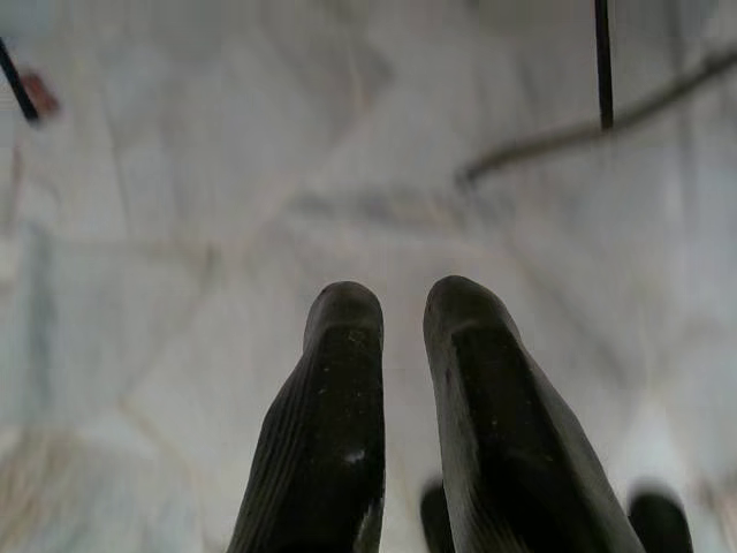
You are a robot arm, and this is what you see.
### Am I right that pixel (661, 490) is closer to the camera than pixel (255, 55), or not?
yes

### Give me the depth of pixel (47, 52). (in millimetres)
942 mm

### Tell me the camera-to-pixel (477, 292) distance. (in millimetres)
92 mm

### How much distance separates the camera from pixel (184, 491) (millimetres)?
665 mm

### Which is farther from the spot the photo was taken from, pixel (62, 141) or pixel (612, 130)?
pixel (62, 141)

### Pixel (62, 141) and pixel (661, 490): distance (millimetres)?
1140 mm

